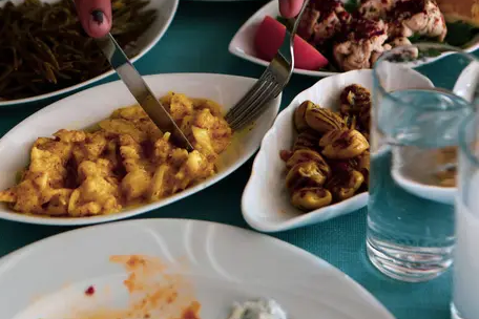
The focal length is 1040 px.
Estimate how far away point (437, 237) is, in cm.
57.8
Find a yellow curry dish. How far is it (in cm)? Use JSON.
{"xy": [120, 162], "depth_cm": 68.5}
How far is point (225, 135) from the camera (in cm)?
70.0
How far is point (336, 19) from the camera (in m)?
0.769
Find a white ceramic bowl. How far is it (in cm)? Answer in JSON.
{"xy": [86, 118], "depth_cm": 73.8}
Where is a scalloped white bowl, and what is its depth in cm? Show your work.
Position in the image: (270, 165)
Edge pixels: (253, 226), (365, 70)
Size in the image = √((365 − 253)² + (226 − 70)²) = 192 px
Real size ≈ 11.9 cm
Distance = focal length × real size / size in the image = 1040 × 11.9 / 192 = 64.5 cm
